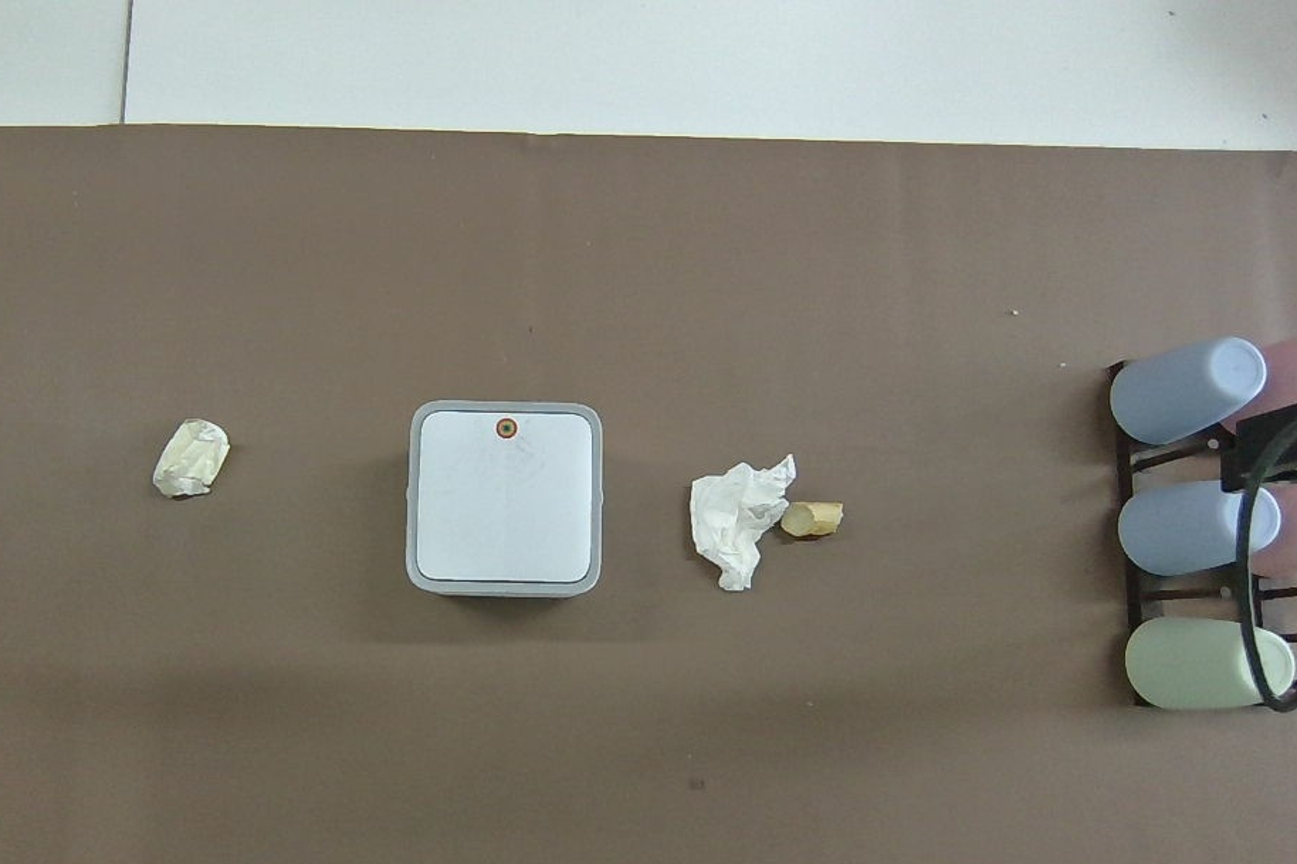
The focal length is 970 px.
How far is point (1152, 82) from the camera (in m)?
0.947
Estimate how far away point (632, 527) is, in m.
0.882
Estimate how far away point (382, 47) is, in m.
0.945
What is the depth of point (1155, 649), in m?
0.815
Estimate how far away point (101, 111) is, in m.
0.930
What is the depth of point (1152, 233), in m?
0.927
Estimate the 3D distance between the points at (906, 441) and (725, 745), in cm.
32.2
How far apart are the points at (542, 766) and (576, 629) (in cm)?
12.3
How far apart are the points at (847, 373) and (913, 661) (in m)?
0.267
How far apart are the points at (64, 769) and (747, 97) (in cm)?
87.9
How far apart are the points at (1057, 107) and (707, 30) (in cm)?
34.7
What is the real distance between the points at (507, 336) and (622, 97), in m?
0.265
